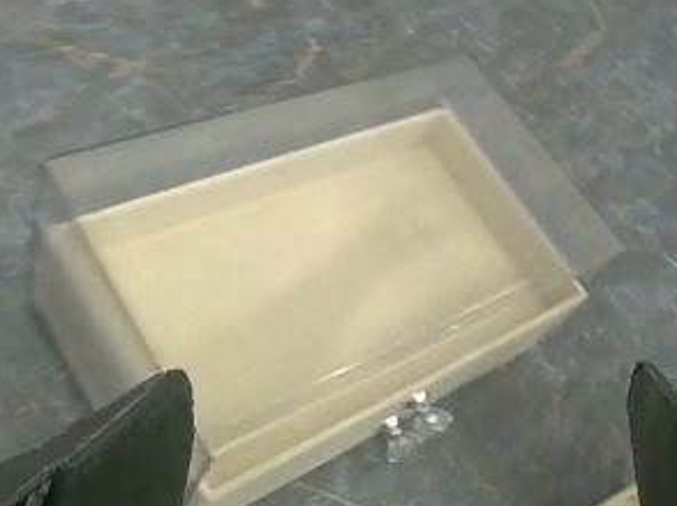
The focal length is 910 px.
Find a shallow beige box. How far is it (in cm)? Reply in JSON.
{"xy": [340, 253], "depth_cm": 45.5}
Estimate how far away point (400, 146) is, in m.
0.500
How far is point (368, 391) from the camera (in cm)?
39.7
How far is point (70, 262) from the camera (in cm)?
35.8
